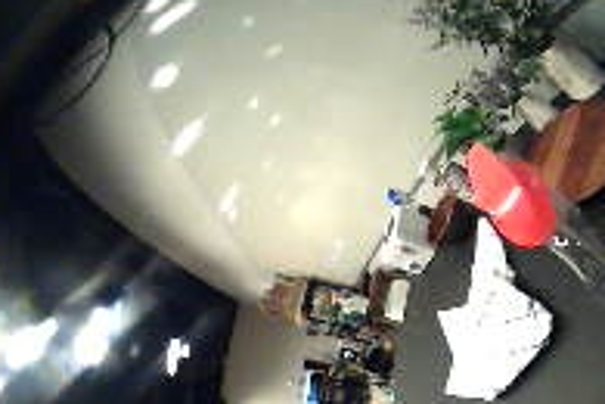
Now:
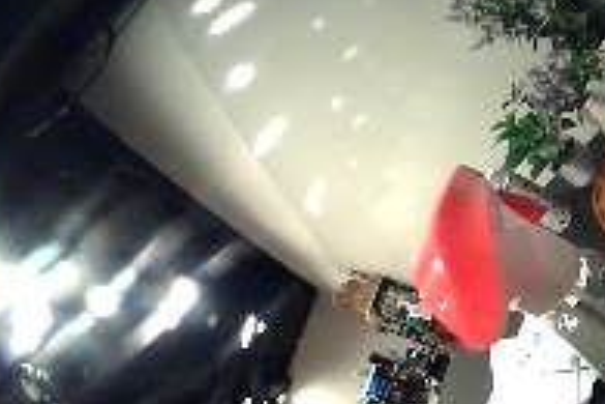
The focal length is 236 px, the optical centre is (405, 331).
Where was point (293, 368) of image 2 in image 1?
[224, 390]
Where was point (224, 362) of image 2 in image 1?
[155, 394]
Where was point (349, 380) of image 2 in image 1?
[282, 394]
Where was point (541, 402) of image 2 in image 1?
[508, 346]
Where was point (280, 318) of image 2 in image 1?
[205, 338]
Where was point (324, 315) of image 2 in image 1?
[247, 329]
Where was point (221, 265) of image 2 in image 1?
[142, 288]
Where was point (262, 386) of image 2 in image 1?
out of view
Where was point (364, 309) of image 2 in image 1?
[293, 313]
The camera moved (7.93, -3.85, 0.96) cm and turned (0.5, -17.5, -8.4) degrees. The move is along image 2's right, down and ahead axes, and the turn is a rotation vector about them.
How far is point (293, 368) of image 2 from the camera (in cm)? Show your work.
Match in image 1: (224, 390)
Lens distortion: too large to triangulate
Depth ≈ 589.4 cm
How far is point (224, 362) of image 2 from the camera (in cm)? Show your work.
Match in image 1: (155, 394)
Lens distortion: too large to triangulate
Depth ≈ 361.8 cm
